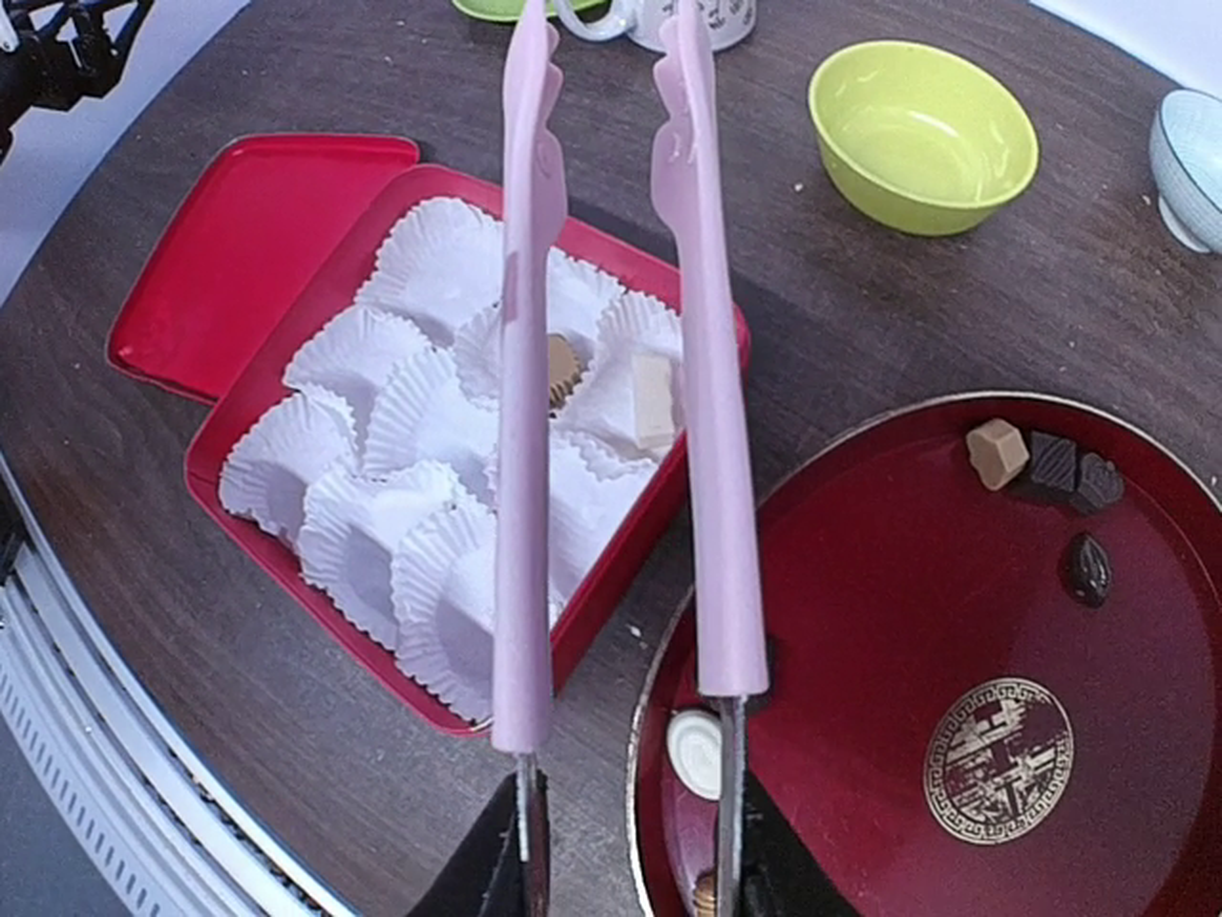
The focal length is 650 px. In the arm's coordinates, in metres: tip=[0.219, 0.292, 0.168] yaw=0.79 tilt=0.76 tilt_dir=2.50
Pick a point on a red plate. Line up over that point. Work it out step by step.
Red plate: at (978, 744)
Spot straight below the gripper: (683, 726)
Offset right in the picture ≈ 0.120 m
Offset up in the picture ≈ -0.020 m
Picture right, in the arm's axes = (cos(yaw), sin(yaw)) = (cos(0.79), sin(0.79)) = (0.704, 0.710)
Picture up, in the arm's axes = (-sin(yaw), cos(yaw)) = (-0.710, 0.704)
Move = offset right · picture right + offset up · picture up = 0.120 · (0.704, 0.710) + (-0.020) · (-0.710, 0.704) = (0.099, 0.071) m
New position = tip + move = (0.219, 0.292) + (0.099, 0.071) = (0.318, 0.363) m
Length of the move = √(0.099² + 0.071²) = 0.122 m
Lined up before moving (within 0.02 m)? 0.122 ≥ 0.02, so no
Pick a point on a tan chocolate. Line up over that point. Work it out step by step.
Tan chocolate: at (999, 453)
Spot straight below the gripper: (683, 726)
Offset right in the picture ≈ 0.133 m
Offset up in the picture ≈ 0.093 m
Picture right, in the arm's axes = (cos(yaw), sin(yaw)) = (cos(0.79), sin(0.79)) = (0.704, 0.710)
Picture up, in the arm's axes = (-sin(yaw), cos(yaw)) = (-0.710, 0.704)
Move = offset right · picture right + offset up · picture up = 0.133 · (0.704, 0.710) + 0.093 · (-0.710, 0.704) = (0.028, 0.160) m
New position = tip + move = (0.219, 0.292) + (0.028, 0.160) = (0.247, 0.452) m
Length of the move = √(0.028² + 0.160²) = 0.162 m
Lined up before moving (within 0.02 m)? 0.162 ≥ 0.02, so no
